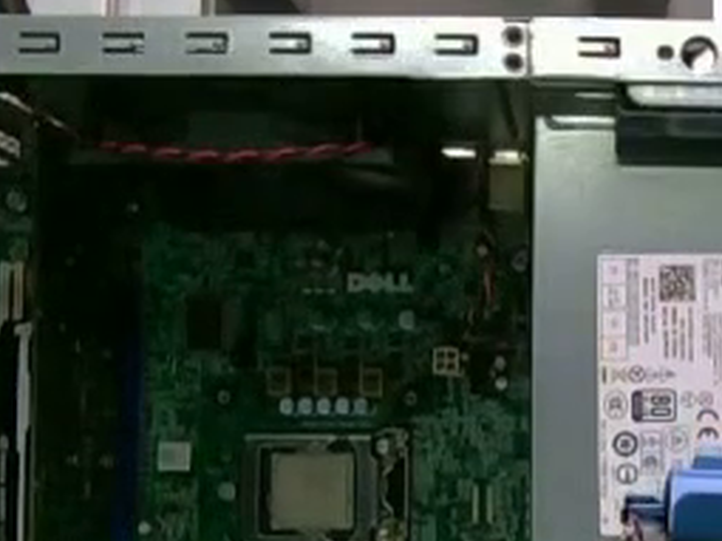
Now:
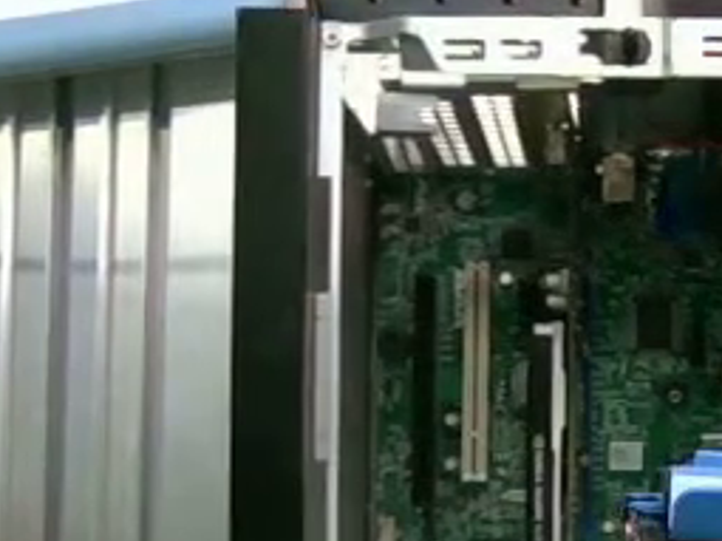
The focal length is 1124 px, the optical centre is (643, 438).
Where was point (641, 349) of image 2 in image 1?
[190, 350]
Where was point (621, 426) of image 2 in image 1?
[170, 427]
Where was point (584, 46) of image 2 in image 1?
out of view
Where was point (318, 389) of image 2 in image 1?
out of view
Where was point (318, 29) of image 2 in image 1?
out of view
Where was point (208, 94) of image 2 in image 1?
out of view
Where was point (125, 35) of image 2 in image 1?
out of view
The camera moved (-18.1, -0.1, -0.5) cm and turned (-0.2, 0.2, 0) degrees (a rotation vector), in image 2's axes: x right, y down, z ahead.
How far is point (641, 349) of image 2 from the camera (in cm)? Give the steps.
Match in image 1: (190, 350)
Lens distortion: small
With the camera's turn undone = (190, 350) rotated by (0.2, -0.2, 0) degrees = (185, 346)
Disparity in x = 185 − 641 = -456 px
Pixels from centre = 185 − 643 = -458 px
Depth = (focal length × move right − pixels from centre × move ahead) ÷ disparity = (1124 × (-18.1) − (-458) × (-0.5)) ÷ (-456) = (-20344.4 − 229) ÷ (-456) = -20573.4 ÷ (-456) = 45.1 cm
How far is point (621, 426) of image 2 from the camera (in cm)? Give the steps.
Match in image 1: (170, 427)
Lens distortion: small
With the camera's turn undone = (170, 427) rotated by (0.2, -0.2, 0) degrees = (165, 423)
Disparity in x = 165 − 621 = -456 px
Pixels from centre = 165 − 643 = -478 px
Depth = (focal length × move right − pixels from centre × move ahead) ÷ disparity = (1124 × (-18.1) − (-478) × (-0.5)) ÷ (-456) = (-20344.4 − 239) ÷ (-456) = -20583.4 ÷ (-456) = 45.1 cm
